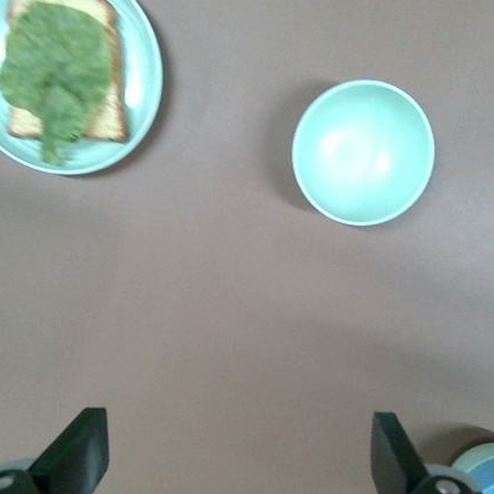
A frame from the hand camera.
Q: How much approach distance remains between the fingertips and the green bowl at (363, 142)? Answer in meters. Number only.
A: 0.319
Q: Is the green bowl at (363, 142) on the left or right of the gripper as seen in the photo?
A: right
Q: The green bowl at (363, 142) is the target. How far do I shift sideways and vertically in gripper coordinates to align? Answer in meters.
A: right: 0.109, up: 0.164
